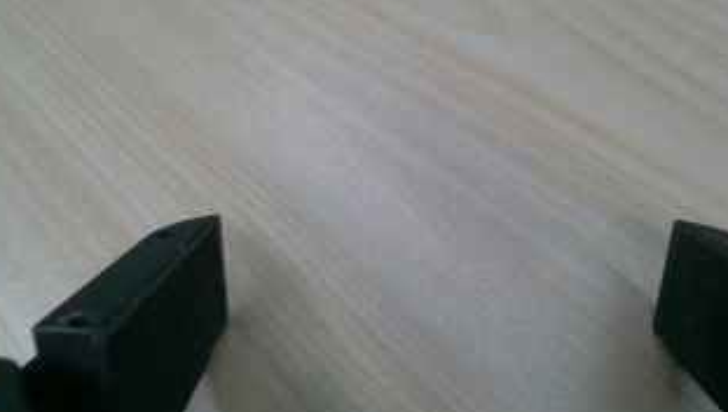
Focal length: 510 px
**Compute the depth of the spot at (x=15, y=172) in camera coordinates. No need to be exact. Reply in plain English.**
Along the camera's viewing axis, the spot at (x=15, y=172) is 5in out.

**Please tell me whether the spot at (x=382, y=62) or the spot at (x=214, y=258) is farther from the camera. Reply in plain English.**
Between the spot at (x=382, y=62) and the spot at (x=214, y=258), the object deeper in the scene is the spot at (x=382, y=62).

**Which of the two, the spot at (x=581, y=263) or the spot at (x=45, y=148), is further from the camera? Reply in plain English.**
Comparing the spot at (x=45, y=148) and the spot at (x=581, y=263), the more distant object is the spot at (x=45, y=148).

